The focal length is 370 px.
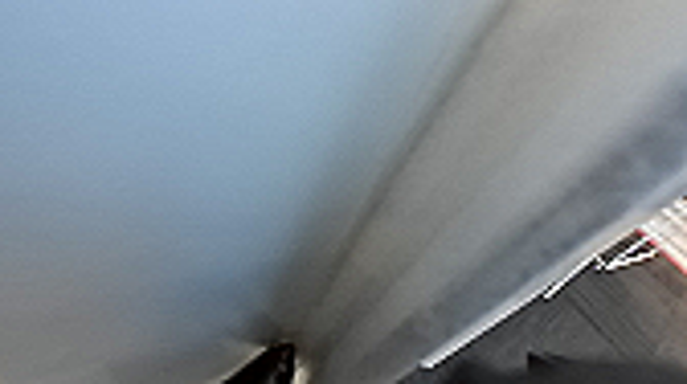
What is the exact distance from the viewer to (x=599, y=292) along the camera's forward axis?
5.396ft

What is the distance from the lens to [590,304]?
157.4 centimetres

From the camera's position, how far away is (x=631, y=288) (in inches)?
68.21

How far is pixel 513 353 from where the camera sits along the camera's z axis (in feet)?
4.233

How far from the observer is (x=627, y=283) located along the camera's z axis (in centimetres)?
174.8

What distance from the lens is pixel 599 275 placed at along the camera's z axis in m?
1.724

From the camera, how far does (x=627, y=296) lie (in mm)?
1684
